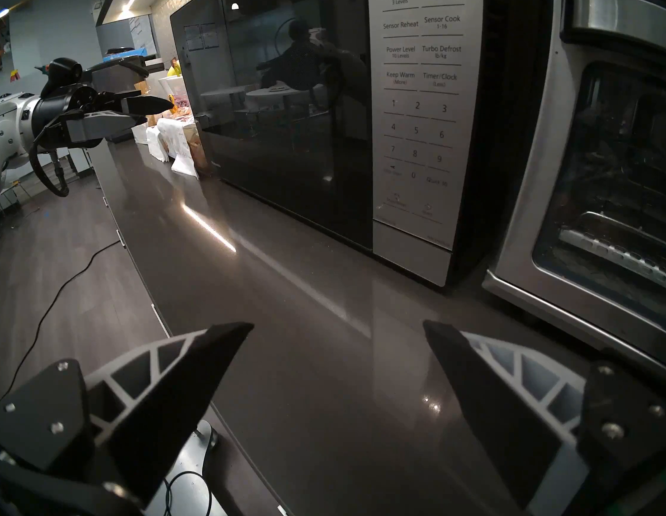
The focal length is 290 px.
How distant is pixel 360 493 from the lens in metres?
0.15

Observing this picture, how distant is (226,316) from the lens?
27.3cm

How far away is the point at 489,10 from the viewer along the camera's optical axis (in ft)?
0.44

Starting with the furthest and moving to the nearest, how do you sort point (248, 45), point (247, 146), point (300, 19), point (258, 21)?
point (247, 146) > point (248, 45) > point (258, 21) > point (300, 19)

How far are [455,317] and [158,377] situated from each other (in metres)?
0.24

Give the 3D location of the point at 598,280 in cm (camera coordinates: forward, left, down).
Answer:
(15.7, -16.7, 1.5)

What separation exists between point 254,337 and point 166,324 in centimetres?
9.7

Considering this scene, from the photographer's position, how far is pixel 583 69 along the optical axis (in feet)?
0.38

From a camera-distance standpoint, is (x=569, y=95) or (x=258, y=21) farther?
(x=258, y=21)

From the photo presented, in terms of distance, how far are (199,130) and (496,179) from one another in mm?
503

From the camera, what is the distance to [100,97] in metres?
0.32

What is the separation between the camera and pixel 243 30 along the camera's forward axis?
0.29m

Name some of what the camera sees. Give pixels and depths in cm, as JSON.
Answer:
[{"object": "silver control strip", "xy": [414, 98], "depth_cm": 19.1}]

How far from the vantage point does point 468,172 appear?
0.19 metres

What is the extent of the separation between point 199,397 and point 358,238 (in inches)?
9.86

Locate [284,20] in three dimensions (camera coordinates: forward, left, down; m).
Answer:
(0.240, 0.046, -0.222)

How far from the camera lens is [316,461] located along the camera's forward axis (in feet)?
0.56

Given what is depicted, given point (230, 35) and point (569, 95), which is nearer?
point (569, 95)
